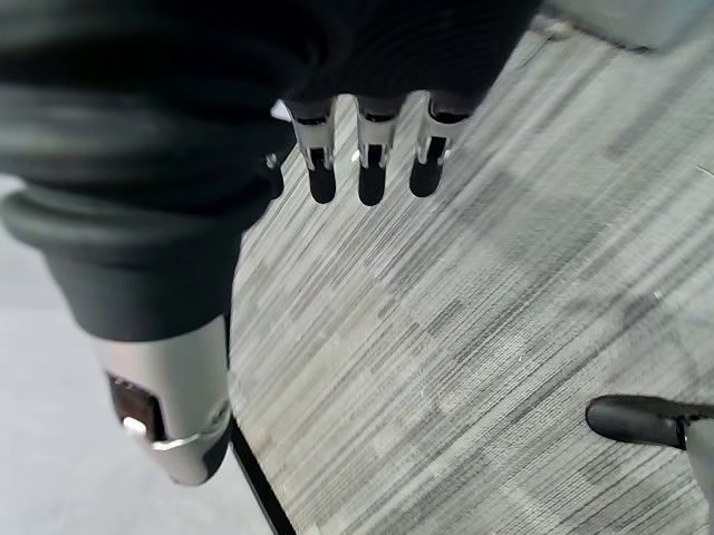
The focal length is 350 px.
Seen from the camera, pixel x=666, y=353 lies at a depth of 52.4cm.
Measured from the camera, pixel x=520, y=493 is 61.2cm away.
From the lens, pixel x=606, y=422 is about 55.0cm away.
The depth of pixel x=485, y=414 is 65.3cm.
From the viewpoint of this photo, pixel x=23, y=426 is 63.4cm away.
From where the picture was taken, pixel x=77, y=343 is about 81.6cm away.
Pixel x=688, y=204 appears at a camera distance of 52.2cm.
